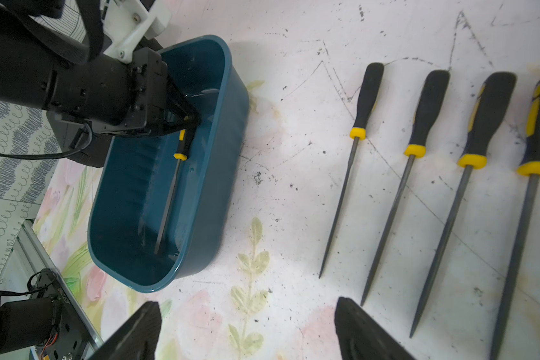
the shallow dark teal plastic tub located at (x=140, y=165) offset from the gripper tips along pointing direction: 21 centimetres
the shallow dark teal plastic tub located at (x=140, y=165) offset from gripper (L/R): left: 15 centimetres
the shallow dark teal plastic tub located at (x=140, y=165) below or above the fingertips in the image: above
